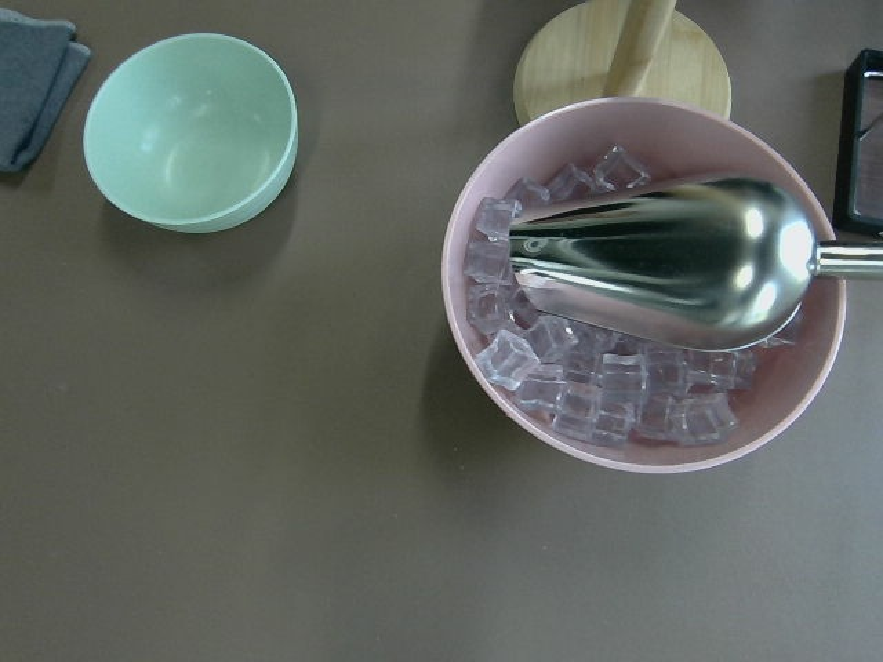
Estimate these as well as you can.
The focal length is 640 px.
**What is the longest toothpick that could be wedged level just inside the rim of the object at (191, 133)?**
roughly 4.9 in

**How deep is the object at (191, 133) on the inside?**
roughly 2.0 in

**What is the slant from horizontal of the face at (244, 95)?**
roughly 59 degrees

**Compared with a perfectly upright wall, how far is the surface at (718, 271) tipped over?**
roughly 65 degrees

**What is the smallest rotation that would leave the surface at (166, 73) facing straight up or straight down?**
roughly 61 degrees

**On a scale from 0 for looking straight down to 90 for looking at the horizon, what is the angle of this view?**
roughly 15 degrees

